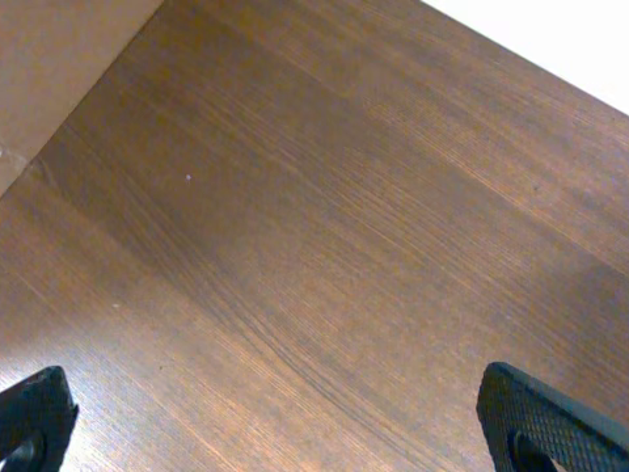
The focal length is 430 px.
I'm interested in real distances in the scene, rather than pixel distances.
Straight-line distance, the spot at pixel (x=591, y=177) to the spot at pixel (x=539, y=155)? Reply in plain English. I'd say 55 mm.
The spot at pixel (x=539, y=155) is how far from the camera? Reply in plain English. Somewhere near 458 mm.
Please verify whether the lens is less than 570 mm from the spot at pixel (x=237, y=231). yes
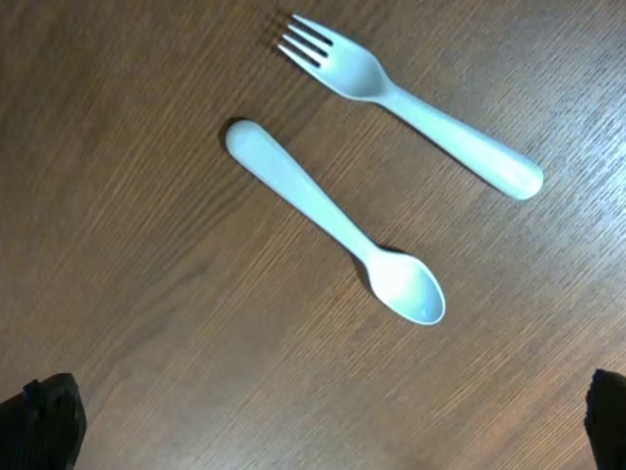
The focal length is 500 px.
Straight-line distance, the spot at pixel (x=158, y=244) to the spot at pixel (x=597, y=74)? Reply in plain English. I'd say 258 mm.
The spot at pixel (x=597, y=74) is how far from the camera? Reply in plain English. Somewhere near 255 mm.
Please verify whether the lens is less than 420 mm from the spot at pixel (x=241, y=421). yes
